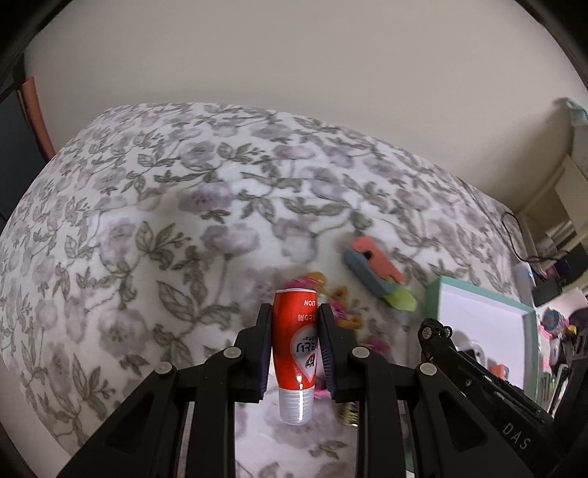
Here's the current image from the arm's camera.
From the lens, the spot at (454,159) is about 0.408 meters away.
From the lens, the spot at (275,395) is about 0.178 meters away.
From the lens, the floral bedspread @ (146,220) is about 0.248 meters away.
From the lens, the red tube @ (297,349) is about 0.103 meters away.
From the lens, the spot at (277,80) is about 0.375 meters away.
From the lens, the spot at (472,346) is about 0.186 meters away.
